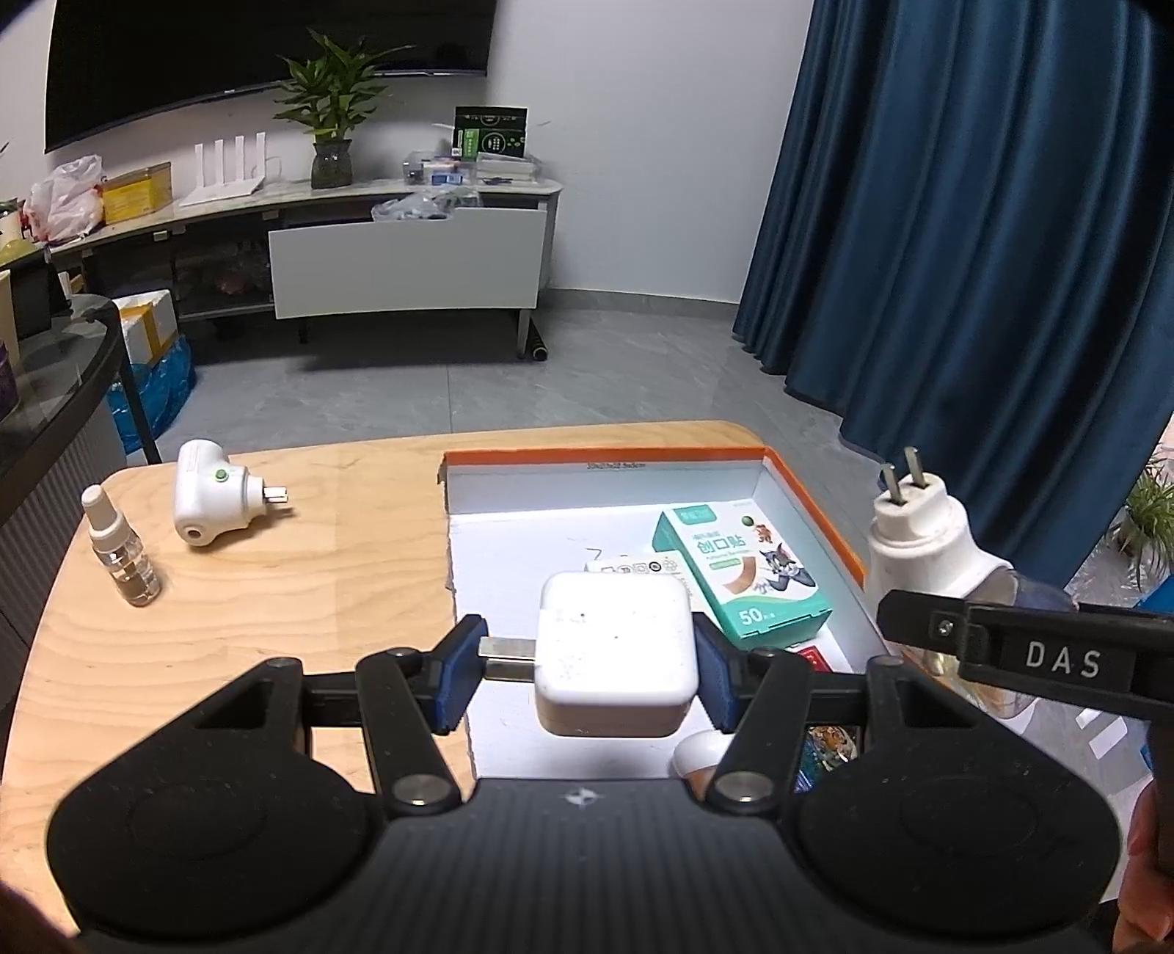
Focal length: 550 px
What does the white square charger at (615, 661) measure across in meters? Digits only. Answer: 0.039
From this vantage point, how far off is the wooden table at (294, 588) in meters? Digits only. Answer: 0.285
Can you estimate how far the white square charger at (615, 661) is from the orange-rimmed white box at (526, 539) in meters? Digits only. Answer: 0.219
Tell me the distance between the camera and the green plaster packet at (742, 577). I need it in meters. Digits only. Answer: 0.297
Looking at this photo, is the white square charger at (615, 661) or the small spray bottle at (122, 547) farther from where the picture was taken? Answer: small spray bottle
Determine the distance from the wooden table at (294, 588) to the small spray bottle at (122, 547). I need it in meters. Digits only. Answer: 0.114
What is the depth value of the orange-rimmed white box at (526, 539) in meters? Digits only. Answer: 0.340
